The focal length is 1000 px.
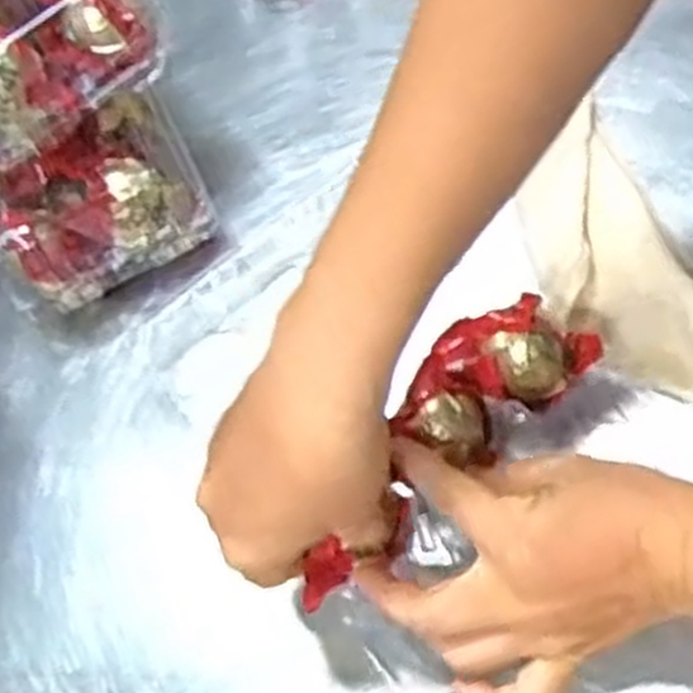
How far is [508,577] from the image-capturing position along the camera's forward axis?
40.4 cm

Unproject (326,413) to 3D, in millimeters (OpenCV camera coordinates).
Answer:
(-5, 21, 351)

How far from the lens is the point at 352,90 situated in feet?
2.024

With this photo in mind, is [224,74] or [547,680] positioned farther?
[224,74]

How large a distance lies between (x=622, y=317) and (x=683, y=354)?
0.122 ft

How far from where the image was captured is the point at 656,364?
0.502 metres

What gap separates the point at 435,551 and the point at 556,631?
77mm

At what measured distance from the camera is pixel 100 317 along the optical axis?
0.588 m

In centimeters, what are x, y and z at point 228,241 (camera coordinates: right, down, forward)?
(-6.6, -6.2, 58.9)

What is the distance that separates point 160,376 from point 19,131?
0.152m

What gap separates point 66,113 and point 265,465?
24.2 centimetres

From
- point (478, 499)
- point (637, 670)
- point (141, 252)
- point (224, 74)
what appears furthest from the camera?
point (224, 74)

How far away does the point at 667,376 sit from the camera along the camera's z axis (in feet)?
1.635

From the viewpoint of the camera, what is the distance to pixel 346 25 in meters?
0.639

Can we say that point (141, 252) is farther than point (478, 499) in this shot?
Yes

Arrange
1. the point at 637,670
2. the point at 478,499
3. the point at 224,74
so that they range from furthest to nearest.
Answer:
the point at 224,74, the point at 637,670, the point at 478,499

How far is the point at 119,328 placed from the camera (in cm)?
58.6

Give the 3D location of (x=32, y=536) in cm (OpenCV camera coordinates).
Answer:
(-15.4, 9.1, 55.6)

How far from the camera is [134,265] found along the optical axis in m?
0.562

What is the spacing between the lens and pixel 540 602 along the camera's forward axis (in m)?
0.399

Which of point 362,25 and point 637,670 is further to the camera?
point 362,25

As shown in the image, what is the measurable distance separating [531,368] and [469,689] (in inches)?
5.41

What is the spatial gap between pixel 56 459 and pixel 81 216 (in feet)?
0.415
